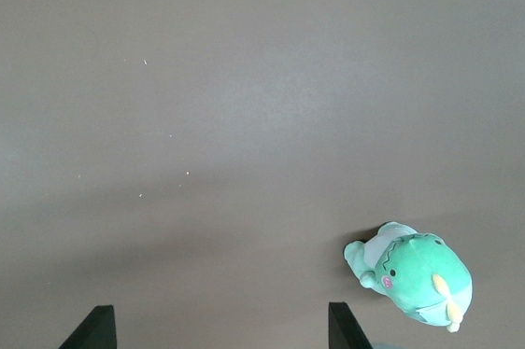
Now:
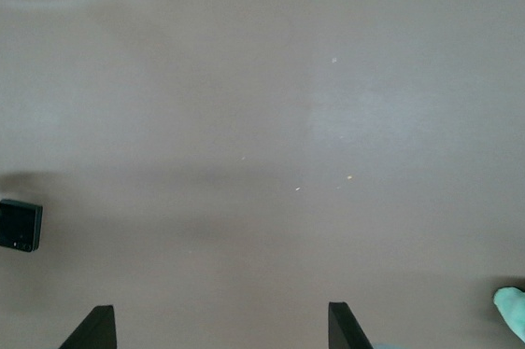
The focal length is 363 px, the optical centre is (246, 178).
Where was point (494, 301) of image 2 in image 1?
[344, 257]
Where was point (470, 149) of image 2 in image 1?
[291, 123]
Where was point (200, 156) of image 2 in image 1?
[35, 182]
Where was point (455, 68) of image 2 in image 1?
[259, 50]
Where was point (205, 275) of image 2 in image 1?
[71, 301]
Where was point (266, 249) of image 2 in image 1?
[126, 260]
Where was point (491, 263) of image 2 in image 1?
[335, 224]
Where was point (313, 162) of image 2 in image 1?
[150, 165]
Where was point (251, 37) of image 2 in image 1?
[57, 53]
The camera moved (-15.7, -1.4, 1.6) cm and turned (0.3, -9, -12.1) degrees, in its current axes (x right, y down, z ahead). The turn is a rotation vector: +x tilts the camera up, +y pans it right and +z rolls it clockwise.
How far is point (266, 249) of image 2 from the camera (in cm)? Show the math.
In image 1: (126, 260)
Lens distortion: small
With the camera's turn undone = (126, 260) rotated by (-0.3, 9, 12.1) degrees = (172, 239)
Disparity in x = 172 − 266 = -94 px
Pixels from centre = 172 − 246 = -74 px
Depth = (focal length × move right − pixels from centre × move ahead) / disparity = (363 × (-15.7) − (-74) × 1.6) / (-94) = (-5699.1 − (-118.4)) / (-94) = -5580.7 / (-94) = 59.4 cm
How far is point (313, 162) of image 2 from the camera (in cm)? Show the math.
In image 1: (150, 165)
Lens distortion: small
With the camera's turn undone = (150, 165) rotated by (-0.3, 9, 12.1) degrees = (213, 154)
Disparity in x = 213 − 313 = -100 px
Pixels from centre = 213 − 246 = -33 px
Depth = (focal length × move right − pixels from centre × move ahead) / disparity = (363 × (-15.7) − (-33) × 1.6) / (-100) = (-5699.1 − (-52.8)) / (-100) = -5646.3 / (-100) = 56.5 cm
